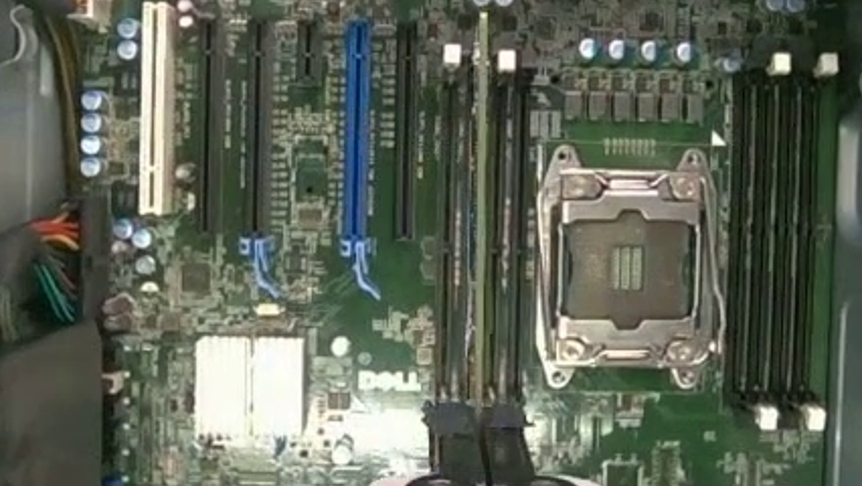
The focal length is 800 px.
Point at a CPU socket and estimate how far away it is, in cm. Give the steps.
Position in the image: (628, 298)
Edge pixels: (630, 171), (630, 367)
Size in the image = 367 - 171 = 196 px
Actual size ≈ 8.3 cm
Depth = focal length * actual size / size in the image = 800 * 8.3 / 196 = 33.9 cm
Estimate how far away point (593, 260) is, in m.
0.34
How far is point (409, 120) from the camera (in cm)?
32.7
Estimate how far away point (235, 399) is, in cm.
32.9
